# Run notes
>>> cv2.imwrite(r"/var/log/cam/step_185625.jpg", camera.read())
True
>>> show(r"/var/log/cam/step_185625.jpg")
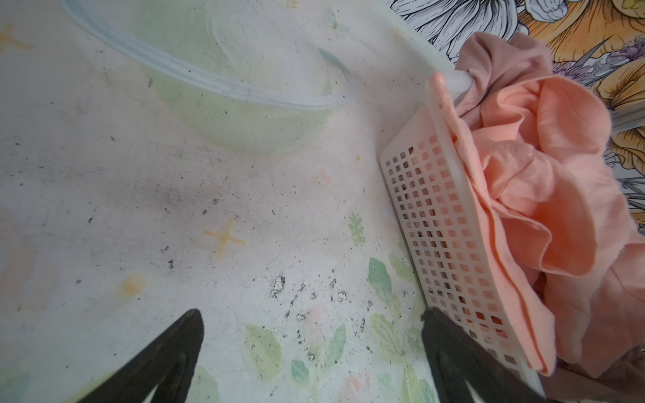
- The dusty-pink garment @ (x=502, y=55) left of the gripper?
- No
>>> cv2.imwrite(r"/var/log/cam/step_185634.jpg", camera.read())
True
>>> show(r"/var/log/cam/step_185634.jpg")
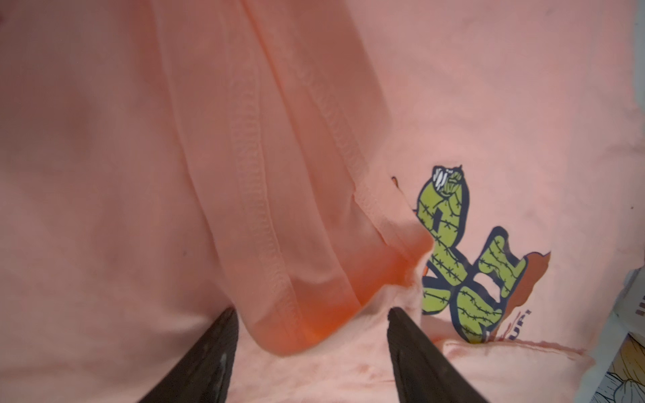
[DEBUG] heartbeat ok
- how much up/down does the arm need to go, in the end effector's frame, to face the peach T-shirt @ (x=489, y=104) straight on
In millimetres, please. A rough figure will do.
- 73 millimetres up
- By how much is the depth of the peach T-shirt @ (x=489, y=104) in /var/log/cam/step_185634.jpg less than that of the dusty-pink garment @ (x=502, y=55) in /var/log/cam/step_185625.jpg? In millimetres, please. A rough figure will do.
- 112 millimetres
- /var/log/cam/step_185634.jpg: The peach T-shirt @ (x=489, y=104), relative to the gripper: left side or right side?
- Right
